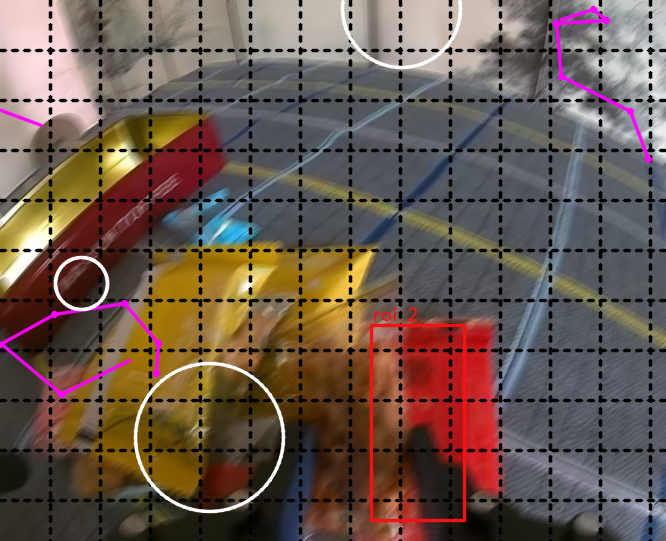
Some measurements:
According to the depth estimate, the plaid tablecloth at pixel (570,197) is 9.6 inches from the camera.
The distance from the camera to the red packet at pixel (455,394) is 5.1 inches.
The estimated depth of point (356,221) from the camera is 9.0 inches.
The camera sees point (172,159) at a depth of 9.9 inches.
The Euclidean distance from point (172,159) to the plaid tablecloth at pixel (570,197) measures 12.4 inches.
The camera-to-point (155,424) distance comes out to 3.9 inches.
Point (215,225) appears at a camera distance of 8.3 inches.
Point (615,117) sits 25.2 inches from the camera.
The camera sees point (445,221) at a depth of 8.9 inches.
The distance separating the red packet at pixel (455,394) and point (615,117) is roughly 37.4 inches.
